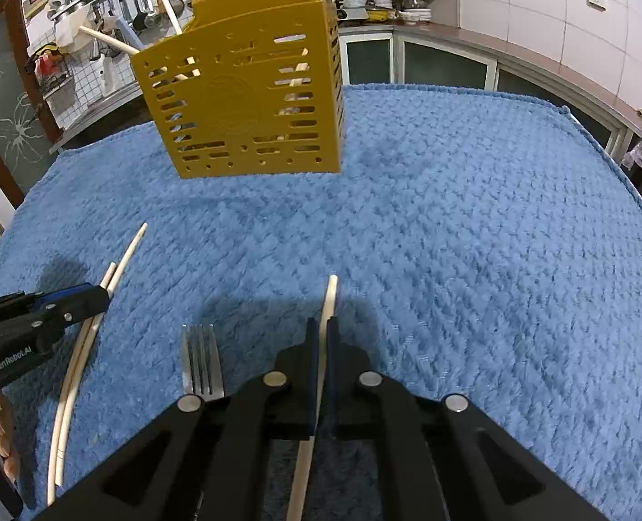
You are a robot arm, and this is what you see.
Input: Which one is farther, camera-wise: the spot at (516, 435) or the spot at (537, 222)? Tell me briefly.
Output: The spot at (537, 222).
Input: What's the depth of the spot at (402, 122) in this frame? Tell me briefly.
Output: Roughly 25.1cm.
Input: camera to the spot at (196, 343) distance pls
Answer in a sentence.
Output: The depth is 13.2cm.
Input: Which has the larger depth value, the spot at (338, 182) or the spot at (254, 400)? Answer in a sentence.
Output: I think the spot at (338, 182).
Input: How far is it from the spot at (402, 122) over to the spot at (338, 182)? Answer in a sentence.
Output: It comes to 12.2cm.
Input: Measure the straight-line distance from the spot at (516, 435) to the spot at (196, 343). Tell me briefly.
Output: approx 16.8cm
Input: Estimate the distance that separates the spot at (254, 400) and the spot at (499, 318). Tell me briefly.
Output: 12.5cm
